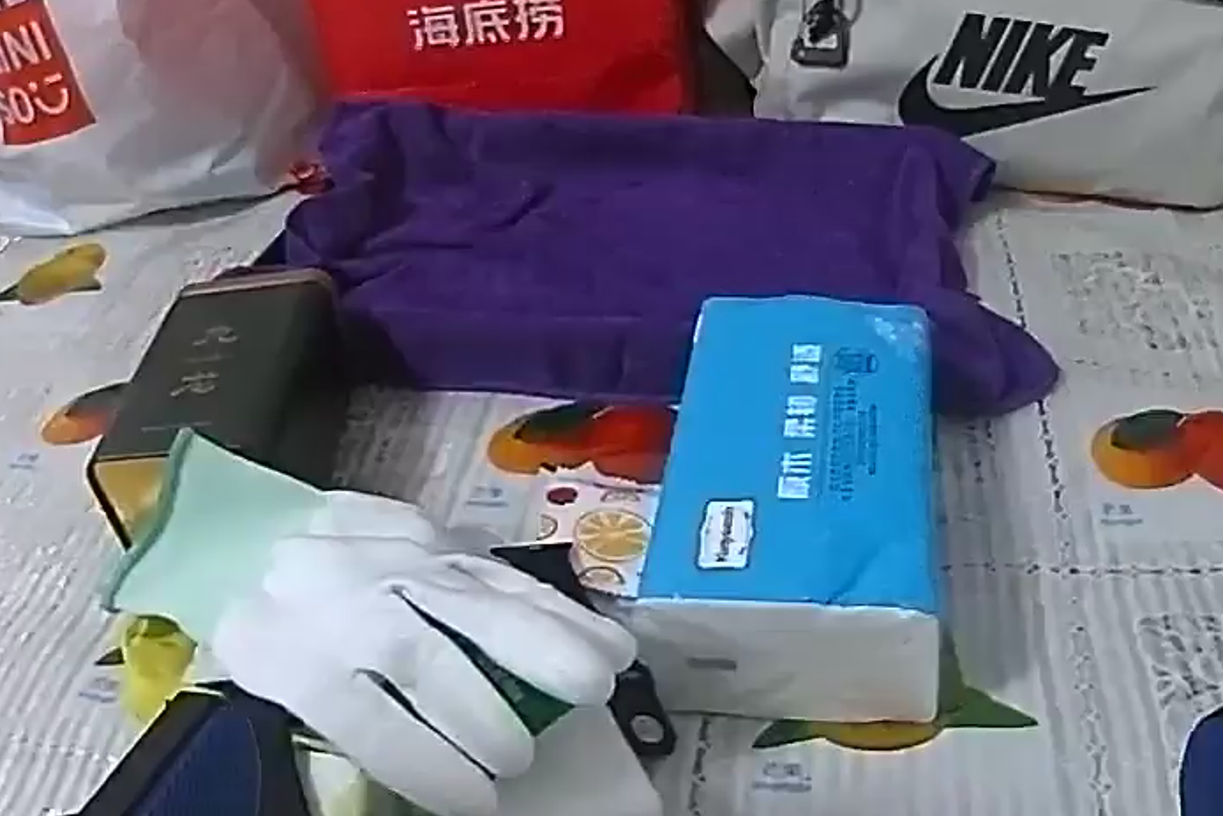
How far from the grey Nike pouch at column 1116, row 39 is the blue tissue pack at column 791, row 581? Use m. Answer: approx 0.398m
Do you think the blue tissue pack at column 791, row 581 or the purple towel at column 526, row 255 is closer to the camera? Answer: I'd say the blue tissue pack.
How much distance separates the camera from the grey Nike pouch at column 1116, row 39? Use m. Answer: The grey Nike pouch at column 1116, row 39 sits about 0.548m away.
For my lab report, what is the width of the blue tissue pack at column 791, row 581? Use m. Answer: Best guess: 0.084m.
